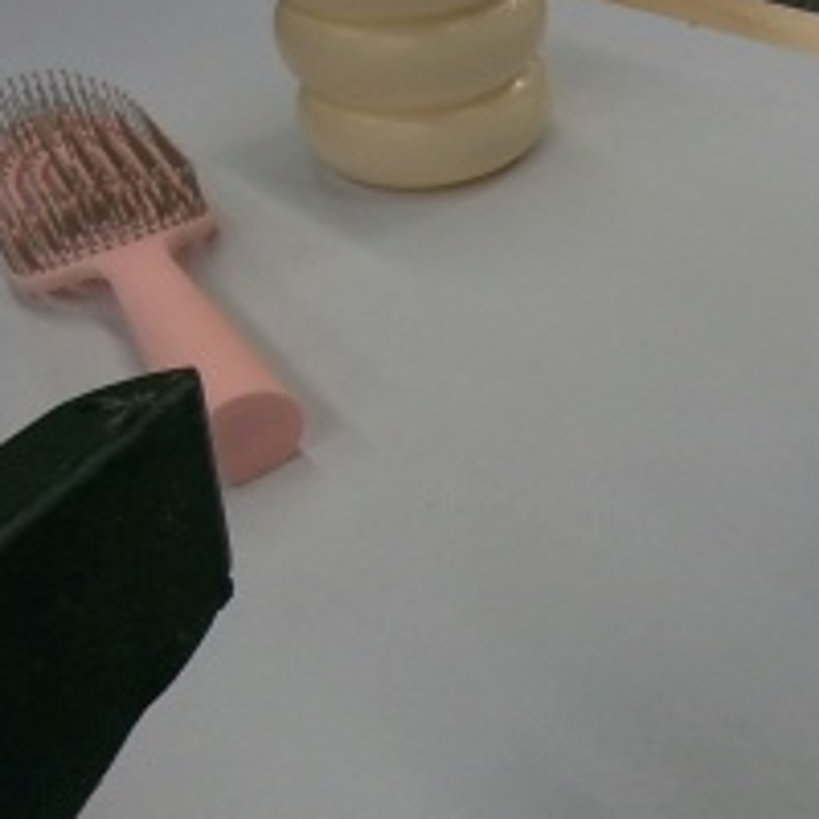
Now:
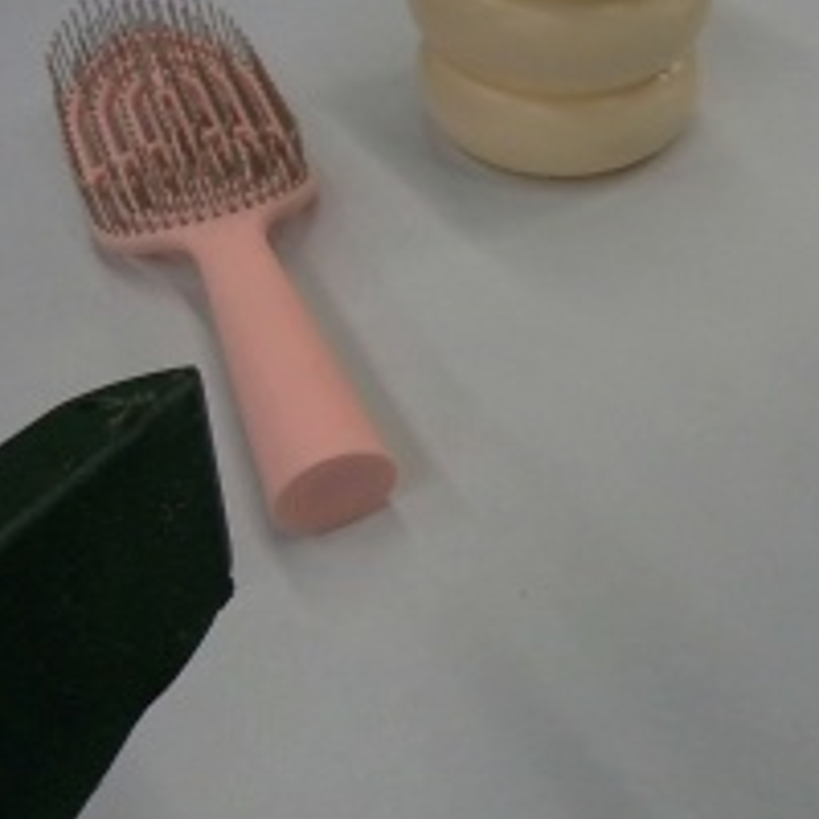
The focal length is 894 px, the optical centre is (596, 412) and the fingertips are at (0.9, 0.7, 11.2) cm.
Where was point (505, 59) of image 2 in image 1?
[370, 83]
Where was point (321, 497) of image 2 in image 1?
[235, 443]
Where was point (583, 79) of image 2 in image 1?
[441, 92]
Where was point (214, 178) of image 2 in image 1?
[121, 220]
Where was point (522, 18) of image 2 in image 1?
[379, 44]
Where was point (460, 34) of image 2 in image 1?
[329, 70]
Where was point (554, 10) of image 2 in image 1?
[406, 32]
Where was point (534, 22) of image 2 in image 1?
[390, 46]
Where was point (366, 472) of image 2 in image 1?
[274, 421]
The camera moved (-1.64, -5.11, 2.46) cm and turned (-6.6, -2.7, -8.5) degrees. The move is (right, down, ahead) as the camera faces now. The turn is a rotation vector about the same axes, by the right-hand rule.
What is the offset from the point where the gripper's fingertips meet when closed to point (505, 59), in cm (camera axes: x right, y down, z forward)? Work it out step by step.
In image 1: (370, 83)
Lens distortion: small
With the camera's turn undone = (370, 83) rotated by (6.6, 2.7, 8.5) degrees = (464, -64)
Shift in y = -64 − 59 = -123 px
Pixels from centre = -64 − 412 = -476 px
Depth = (focal length × move down − pixels from centre × move ahead) / shift = (894 × (-5.11) − (-476) × 2.46) / (-123) = (-4568.34 − (-1170.96)) / (-123) = -3397.38 / (-123) = 27.6 cm
Right of the camera = (x − centre x) × depth / focal length = (505 − 596) × 27.6 / 894 = -2.8 cm
Down from the camera = (y − centre y) × depth / focal length = (59 − 412) × 27.6 / 894 = -10.9 cm
Offset = (right, down, depth) − fingertips = (-2.8, -10.9, 27.6) − (0.9, 0.7, 11.2) = (-3.7, -11.6, 16.4) cm
Is that point where the fingertips would close? no
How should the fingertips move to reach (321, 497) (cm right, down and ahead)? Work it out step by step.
In image 1: (235, 443)
Lens distortion: small
With the camera's turn undone = (235, 443) rotated by (6.6, 2.7, 8.5) degrees = (288, 290)
Shift in y = 290 − 497 = -207 px
Pixels from centre = 290 − 412 = -122 px
Depth = (focal length × move down − pixels from centre × move ahead) / shift = (894 × (-5.11) − (-122) × 2.46) / (-207) = (-4568.34 − (-300.12)) / (-207) = -4268.22 / (-207) = 20.6 cm
Right of the camera = (x − centre x) × depth / focal length = (321 − 596) × 20.6 / 894 = -6.3 cm
Down from the camera = (y − centre y) × depth / focal length = (497 − 412) × 20.6 / 894 = 2.0 cm
Offset = (right, down, depth) − fingertips = (-6.3, 2.0, 20.6) − (0.9, 0.7, 11.2) = (-7.2, 1.3, 9.4) cm
Is that point where the fingertips would close? no
